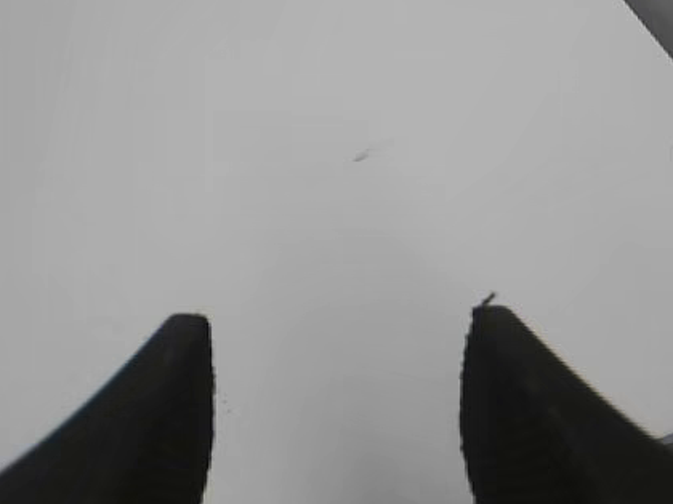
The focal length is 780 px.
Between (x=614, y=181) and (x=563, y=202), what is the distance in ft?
0.096

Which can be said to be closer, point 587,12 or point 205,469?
point 205,469

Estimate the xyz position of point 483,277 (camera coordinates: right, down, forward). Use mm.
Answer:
(70, 12, 377)

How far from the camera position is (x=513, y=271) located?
37.7 cm

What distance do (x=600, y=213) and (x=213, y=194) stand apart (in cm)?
19.9

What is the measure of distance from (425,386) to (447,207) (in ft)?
0.319

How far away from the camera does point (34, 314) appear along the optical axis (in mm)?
389

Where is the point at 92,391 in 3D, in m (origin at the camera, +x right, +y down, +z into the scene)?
(-0.111, 0.063, 0.366)

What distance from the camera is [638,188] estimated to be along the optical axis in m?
0.394

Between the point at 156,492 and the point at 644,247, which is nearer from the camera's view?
the point at 156,492

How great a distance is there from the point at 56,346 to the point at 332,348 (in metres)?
0.131

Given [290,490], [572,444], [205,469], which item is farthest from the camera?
[290,490]

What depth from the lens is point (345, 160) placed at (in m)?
0.422

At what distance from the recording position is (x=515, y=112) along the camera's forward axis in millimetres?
429

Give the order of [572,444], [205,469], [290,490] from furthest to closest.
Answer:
[290,490], [205,469], [572,444]

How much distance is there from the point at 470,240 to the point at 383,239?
0.043 m

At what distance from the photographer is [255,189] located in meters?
0.418

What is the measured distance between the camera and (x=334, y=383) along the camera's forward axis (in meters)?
0.356

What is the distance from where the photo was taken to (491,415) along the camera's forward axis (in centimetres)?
10.5

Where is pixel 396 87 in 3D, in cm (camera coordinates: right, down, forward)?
(3.5, -9.5, 44.7)

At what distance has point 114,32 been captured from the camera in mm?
494

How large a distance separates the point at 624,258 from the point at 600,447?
0.314m

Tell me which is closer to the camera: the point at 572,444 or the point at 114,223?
the point at 572,444
